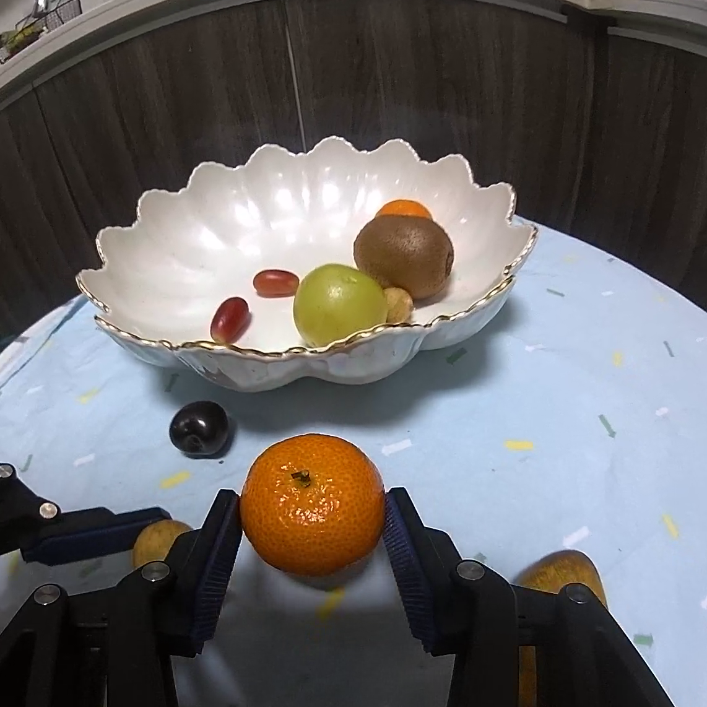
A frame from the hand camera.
the dark purple round plum - width (cm) = 3.2
lens-to-pale blue cloth distance (cm) = 17.9
straight-line distance the scalloped white bowl at (305, 368) to the pale blue cloth at (522, 405) (cm) = 11.7
